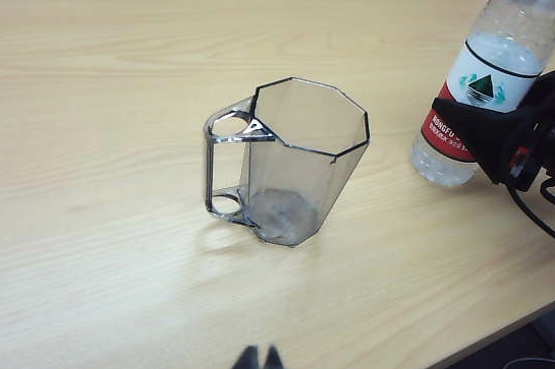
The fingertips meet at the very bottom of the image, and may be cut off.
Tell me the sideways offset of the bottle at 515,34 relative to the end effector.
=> 16.1cm to the right
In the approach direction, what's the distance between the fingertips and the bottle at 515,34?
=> 28.9cm
